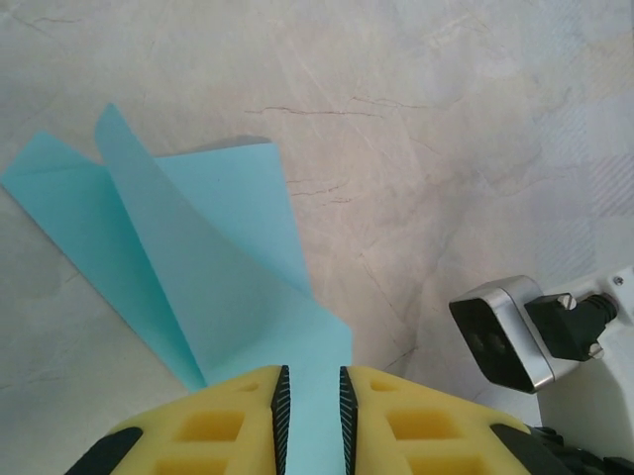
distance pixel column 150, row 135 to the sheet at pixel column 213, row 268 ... 44 millimetres
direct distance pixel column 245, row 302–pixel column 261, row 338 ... 14 millimetres
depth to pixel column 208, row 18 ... 126 millimetres
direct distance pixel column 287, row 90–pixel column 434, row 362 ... 147 millimetres
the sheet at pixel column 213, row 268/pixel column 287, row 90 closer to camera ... the sheet at pixel column 213, row 268
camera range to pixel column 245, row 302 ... 131 millimetres
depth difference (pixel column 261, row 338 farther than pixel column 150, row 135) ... 21 millimetres
